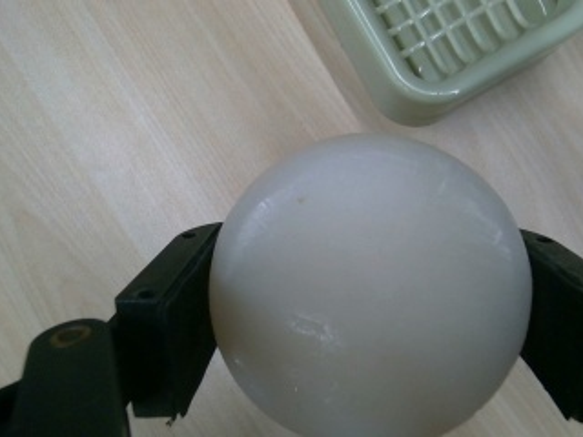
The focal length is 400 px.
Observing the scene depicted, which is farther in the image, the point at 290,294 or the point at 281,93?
the point at 281,93

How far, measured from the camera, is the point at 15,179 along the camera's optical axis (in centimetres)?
18.6

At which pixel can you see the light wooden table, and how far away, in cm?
(71, 137), 18.2 cm

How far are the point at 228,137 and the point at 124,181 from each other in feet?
0.166

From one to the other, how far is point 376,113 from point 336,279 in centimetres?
11.6

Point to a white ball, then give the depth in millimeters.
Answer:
(370, 281), 71 millimeters

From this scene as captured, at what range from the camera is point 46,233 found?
0.609 ft

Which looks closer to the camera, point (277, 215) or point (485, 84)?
point (277, 215)

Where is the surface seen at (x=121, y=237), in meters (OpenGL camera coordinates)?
(-0.076, -0.009, -0.183)

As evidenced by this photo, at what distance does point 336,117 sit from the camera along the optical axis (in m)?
0.170

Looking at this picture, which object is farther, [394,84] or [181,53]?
[181,53]

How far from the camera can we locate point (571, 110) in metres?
0.161

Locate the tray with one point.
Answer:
(443, 70)

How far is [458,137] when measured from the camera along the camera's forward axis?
0.545 ft

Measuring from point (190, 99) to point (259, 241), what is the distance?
123 millimetres

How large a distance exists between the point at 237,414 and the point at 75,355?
139 millimetres

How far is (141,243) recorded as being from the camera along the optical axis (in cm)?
18.2

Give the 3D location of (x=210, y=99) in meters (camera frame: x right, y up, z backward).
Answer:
(-0.035, 0.052, -0.176)

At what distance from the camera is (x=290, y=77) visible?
0.172 metres

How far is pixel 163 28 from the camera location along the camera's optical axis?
6.93 inches
